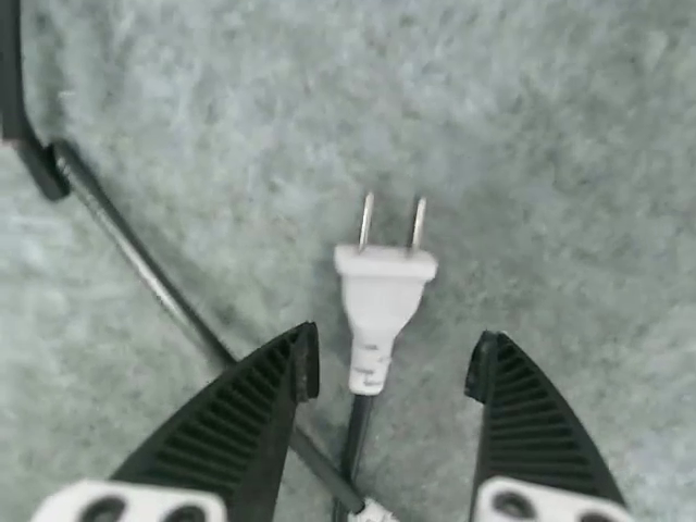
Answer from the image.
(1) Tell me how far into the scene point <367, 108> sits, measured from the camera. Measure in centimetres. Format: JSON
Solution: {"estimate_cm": 11.7}
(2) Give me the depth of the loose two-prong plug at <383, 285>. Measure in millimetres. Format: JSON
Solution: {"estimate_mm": 127}
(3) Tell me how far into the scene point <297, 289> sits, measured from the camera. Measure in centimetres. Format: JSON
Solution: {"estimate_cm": 13.0}
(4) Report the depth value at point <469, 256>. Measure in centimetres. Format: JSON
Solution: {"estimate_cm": 13.1}
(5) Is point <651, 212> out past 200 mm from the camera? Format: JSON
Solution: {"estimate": false}
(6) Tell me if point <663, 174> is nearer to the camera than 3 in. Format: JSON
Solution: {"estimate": false}
